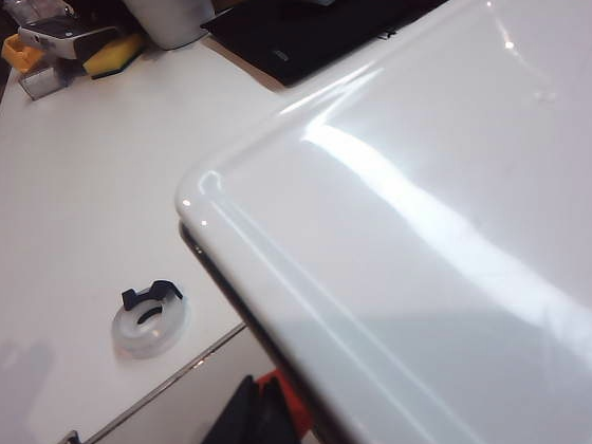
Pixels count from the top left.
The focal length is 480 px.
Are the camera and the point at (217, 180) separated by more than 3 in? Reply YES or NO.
YES.
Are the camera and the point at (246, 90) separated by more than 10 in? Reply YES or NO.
YES.
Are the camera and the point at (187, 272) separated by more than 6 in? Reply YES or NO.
YES.
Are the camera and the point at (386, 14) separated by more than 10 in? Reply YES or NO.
YES.
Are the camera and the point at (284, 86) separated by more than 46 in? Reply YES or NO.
NO.
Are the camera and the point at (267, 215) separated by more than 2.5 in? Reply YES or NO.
YES.
